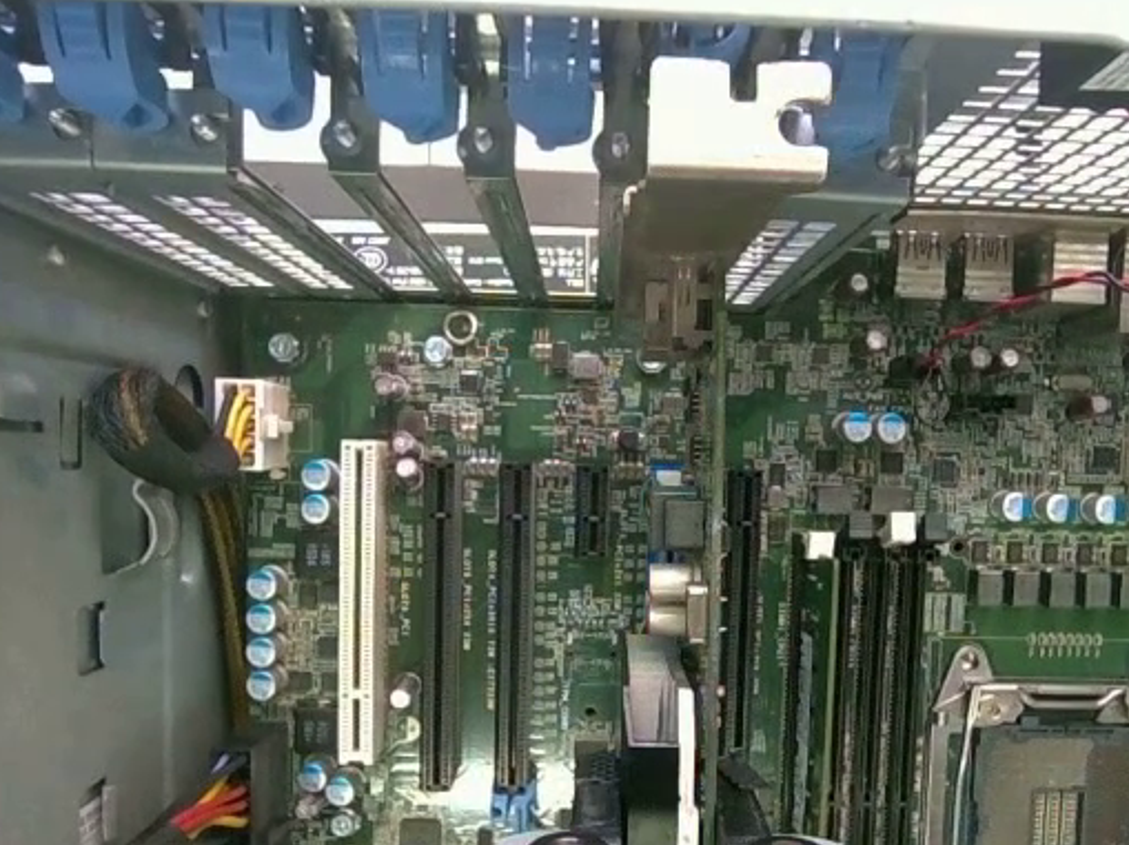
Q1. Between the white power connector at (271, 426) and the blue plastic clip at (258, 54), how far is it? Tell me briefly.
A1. My estimate is 11.8 cm.

